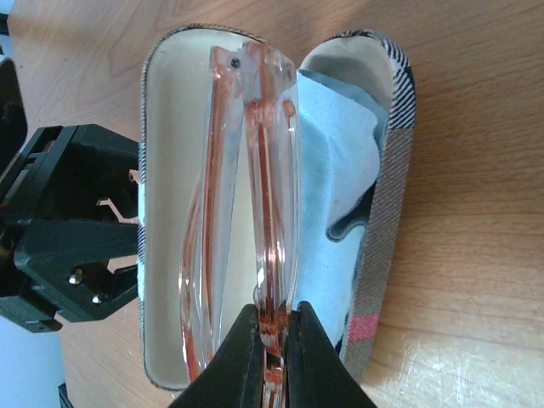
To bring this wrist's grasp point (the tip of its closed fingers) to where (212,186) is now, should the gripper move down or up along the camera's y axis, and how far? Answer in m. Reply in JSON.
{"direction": "up", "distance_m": 0.037}

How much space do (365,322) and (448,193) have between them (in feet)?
0.17

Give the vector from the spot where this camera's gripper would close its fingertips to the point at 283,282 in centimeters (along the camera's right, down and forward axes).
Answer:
(0.1, -1.3, -1.3)

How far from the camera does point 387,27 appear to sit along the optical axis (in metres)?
0.12

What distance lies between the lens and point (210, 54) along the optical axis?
0.09 m

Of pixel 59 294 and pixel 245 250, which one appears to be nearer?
pixel 245 250

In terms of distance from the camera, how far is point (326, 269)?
4.62 inches

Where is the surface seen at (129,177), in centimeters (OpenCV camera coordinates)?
(-8.5, -1.5, 19.7)

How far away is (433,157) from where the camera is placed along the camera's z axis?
115mm

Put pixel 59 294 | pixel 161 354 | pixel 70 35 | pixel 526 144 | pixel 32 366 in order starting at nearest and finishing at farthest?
pixel 526 144, pixel 161 354, pixel 59 294, pixel 70 35, pixel 32 366

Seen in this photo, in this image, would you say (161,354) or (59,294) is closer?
(161,354)

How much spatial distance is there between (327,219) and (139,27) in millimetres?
227

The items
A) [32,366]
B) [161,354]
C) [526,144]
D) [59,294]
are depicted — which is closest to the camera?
[526,144]

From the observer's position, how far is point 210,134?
9.5cm

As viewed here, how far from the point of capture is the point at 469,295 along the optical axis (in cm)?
11.2

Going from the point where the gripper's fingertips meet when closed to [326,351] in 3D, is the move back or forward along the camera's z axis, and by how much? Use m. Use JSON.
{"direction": "back", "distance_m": 0.031}

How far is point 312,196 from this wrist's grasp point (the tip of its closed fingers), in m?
0.04

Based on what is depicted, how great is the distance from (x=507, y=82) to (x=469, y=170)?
0.03 meters

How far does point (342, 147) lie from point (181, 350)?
0.294 ft

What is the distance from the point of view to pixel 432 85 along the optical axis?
11.2 centimetres

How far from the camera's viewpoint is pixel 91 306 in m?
0.17

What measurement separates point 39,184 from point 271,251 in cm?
13.2

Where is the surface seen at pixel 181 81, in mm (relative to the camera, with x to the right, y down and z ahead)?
(-26, -35, 97)

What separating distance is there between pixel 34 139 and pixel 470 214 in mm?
215

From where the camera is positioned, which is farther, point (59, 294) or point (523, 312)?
point (59, 294)

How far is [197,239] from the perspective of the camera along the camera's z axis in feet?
0.35

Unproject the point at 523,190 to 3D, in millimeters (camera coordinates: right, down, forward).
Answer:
(75, -3, 98)
